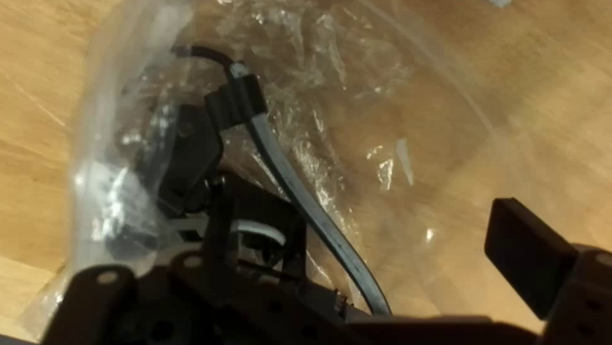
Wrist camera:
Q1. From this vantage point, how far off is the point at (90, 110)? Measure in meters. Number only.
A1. 0.194

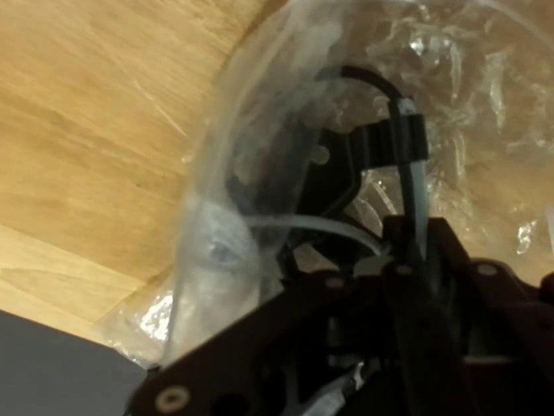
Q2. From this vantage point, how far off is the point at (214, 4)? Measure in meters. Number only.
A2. 0.165

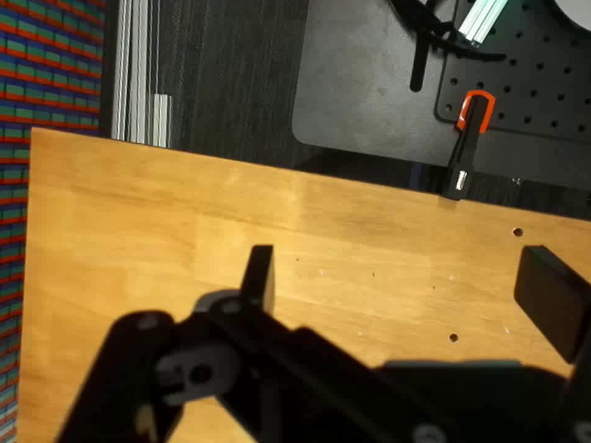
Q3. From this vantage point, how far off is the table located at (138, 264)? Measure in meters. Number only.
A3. 0.551

